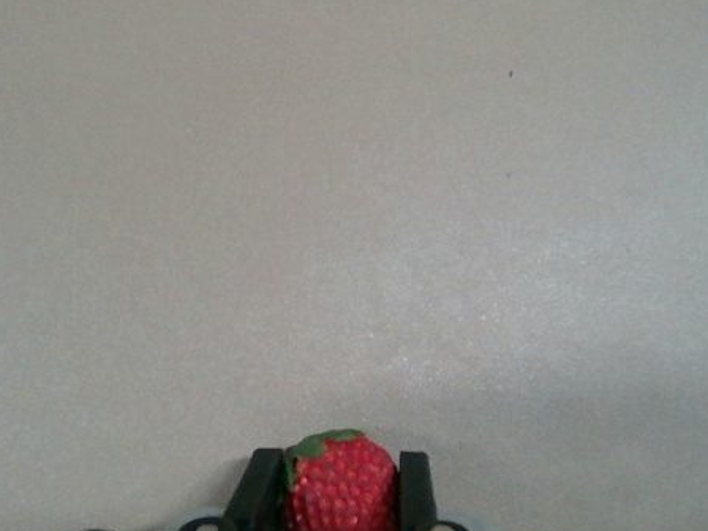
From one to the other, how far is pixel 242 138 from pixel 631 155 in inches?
5.09

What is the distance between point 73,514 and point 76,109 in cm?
10.9

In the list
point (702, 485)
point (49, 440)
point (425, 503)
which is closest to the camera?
point (425, 503)

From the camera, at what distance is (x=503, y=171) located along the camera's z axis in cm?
19.5

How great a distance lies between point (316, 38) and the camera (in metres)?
0.197

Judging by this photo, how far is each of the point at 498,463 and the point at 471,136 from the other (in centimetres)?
10.1

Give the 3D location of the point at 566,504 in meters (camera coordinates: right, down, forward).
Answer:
(0.061, 0.068, 0.170)

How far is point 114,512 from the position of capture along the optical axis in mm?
152

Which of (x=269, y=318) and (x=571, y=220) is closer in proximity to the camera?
(x=269, y=318)

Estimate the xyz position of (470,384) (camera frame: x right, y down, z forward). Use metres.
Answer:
(0.034, 0.034, 0.175)

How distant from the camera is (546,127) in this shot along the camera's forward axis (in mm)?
202

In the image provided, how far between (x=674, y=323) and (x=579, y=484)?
0.061m

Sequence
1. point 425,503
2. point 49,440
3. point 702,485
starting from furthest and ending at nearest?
point 702,485, point 49,440, point 425,503

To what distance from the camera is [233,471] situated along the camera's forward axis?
159mm

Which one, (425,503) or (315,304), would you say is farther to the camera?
(315,304)

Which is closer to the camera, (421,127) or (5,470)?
(5,470)

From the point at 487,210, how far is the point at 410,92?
46 millimetres

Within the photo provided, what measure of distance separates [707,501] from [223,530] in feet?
0.478

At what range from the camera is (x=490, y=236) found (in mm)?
188

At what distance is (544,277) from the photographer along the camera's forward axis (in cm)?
18.8

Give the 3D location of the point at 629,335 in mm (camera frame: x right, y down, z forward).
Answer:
(86, 22, 187)

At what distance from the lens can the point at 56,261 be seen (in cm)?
16.5

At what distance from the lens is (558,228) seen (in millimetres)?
193
